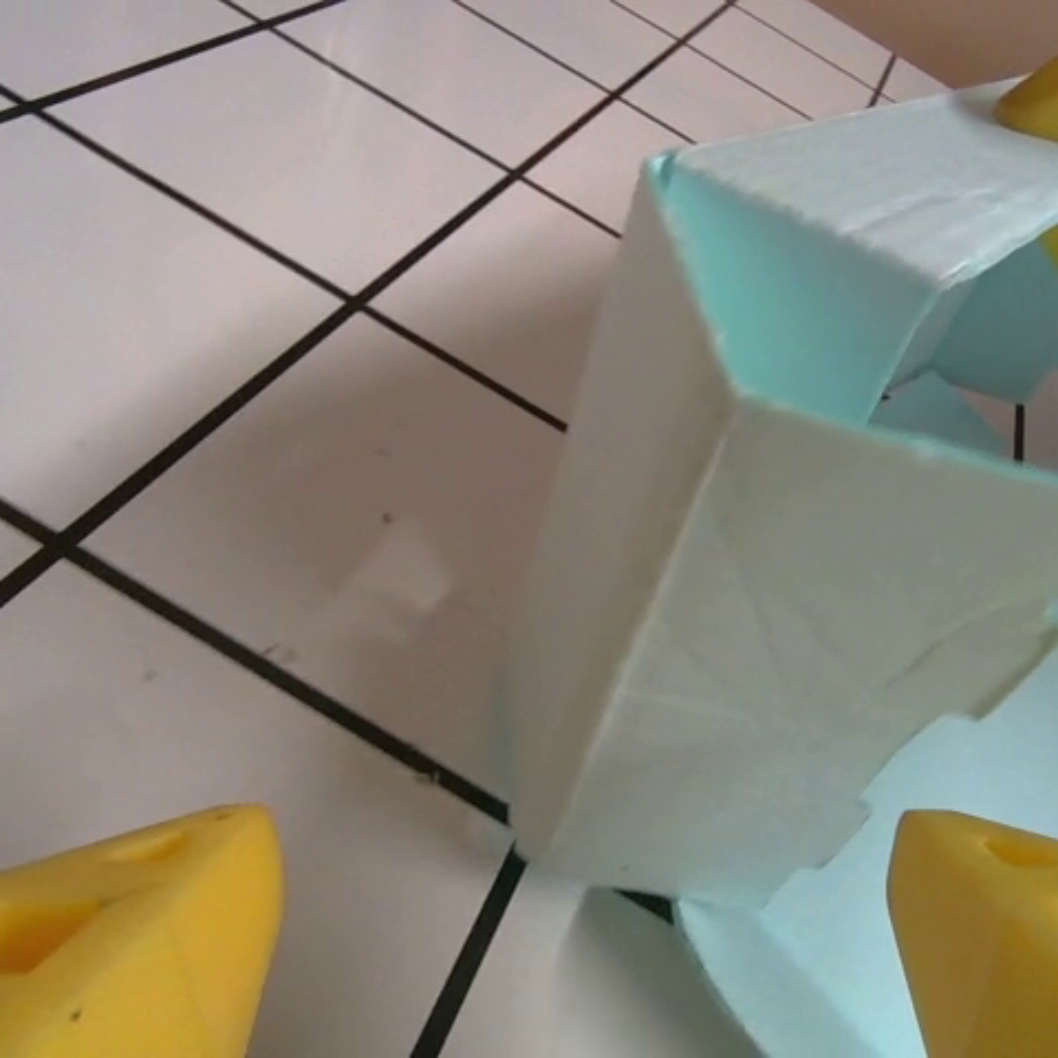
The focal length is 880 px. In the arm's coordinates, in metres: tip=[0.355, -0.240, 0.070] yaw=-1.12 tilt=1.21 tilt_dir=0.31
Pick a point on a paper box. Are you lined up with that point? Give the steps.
Paper box: at (799, 598)
Spot straight below the gripper: (447, 992)
Error right in the picture: about 0.016 m
Error up in the picture: about 0.021 m
Picture right, in the arm's axes = (cos(yaw), sin(yaw)) = (cos(-1.12), sin(-1.12)) = (0.436, -0.900)
Picture up, in the arm's axes = (-sin(yaw), cos(yaw)) = (0.900, 0.436)
Move = error right * picture right + error up * picture up = 0.016 * (0.436, -0.900) + 0.021 * (0.900, 0.436) = (0.026, -0.005) m
New position = tip + move = (0.355, -0.240) + (0.026, -0.005) = (0.381, -0.245) m
Distance to move = sqrt(0.026^2 + (-0.005)^2) = 0.026 m
Lined up (within 0.02 m)? 0.026 >= 0.02, so no
